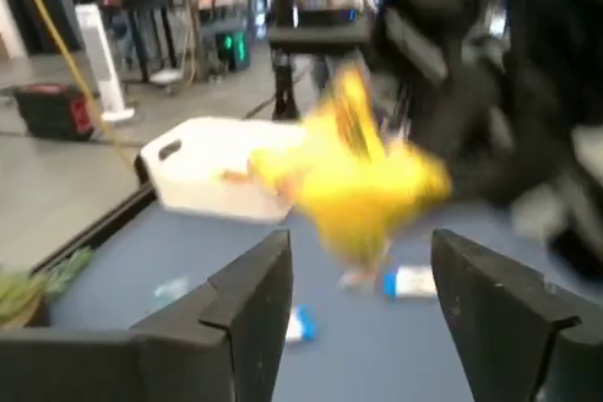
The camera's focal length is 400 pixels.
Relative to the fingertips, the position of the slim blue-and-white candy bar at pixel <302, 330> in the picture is lower.
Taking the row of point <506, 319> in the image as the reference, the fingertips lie above it.
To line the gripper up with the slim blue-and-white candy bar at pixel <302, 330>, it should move 0.03 metres to the left and 0.17 metres down.
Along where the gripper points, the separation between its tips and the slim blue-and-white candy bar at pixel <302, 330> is 0.17 metres.
